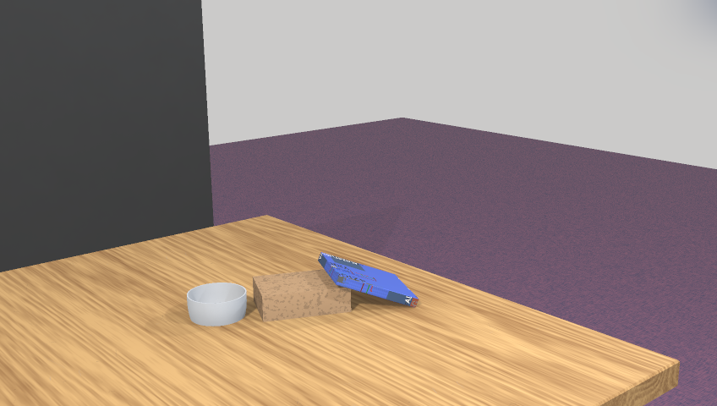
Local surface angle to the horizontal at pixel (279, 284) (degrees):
0
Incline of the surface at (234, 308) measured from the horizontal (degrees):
88
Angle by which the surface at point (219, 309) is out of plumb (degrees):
2
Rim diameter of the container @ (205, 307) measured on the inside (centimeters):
6
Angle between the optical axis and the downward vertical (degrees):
75
